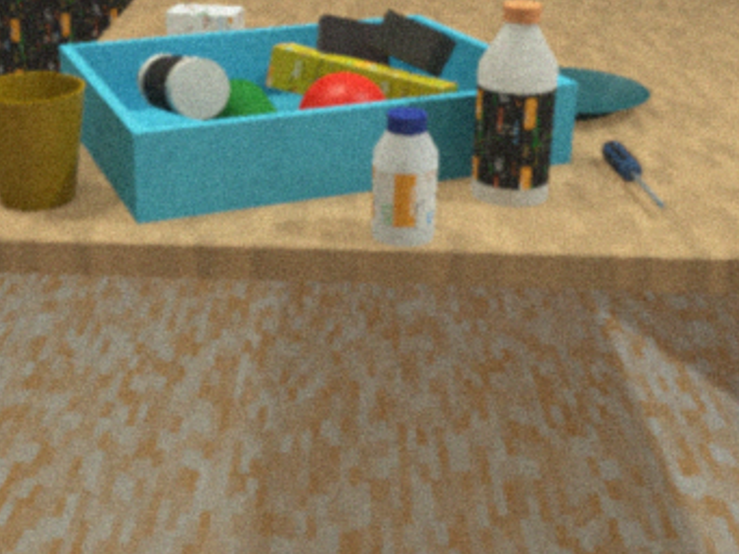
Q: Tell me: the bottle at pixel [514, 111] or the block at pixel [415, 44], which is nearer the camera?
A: the bottle
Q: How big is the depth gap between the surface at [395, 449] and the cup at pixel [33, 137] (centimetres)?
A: 129.0cm
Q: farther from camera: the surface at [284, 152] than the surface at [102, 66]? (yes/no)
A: no
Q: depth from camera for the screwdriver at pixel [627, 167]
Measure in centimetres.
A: 99.4cm
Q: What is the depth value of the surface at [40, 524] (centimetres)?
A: 191.0cm
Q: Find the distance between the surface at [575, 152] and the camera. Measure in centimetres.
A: 107.3cm
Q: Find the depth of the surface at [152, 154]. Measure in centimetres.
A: 86.8cm
